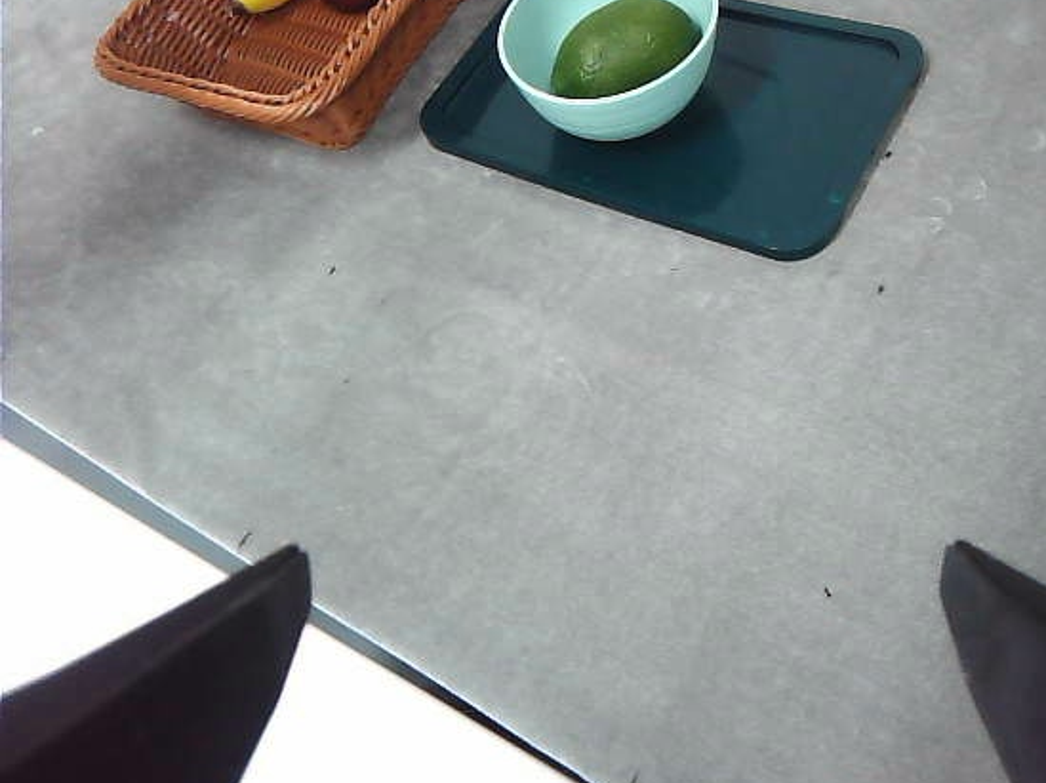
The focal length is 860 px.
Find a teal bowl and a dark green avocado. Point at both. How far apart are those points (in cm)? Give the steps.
Teal bowl: pixel (524, 25), depth: about 48.3 cm
Dark green avocado: pixel (623, 44), depth: about 46.2 cm
Gap in the image plane: about 5.9 cm
Depth gap = 48.3 - 46.2 = 2.1 cm
Straight-line distance = sqrt(gap in the image plane^2 + depth gap^2) = sqrt(5.9^2 + 2.1^2) = 6.3 cm
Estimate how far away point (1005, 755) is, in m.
0.106
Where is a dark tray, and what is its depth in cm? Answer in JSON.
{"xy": [801, 122], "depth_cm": 47.3}
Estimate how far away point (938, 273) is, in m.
0.416
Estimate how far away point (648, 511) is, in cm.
38.5
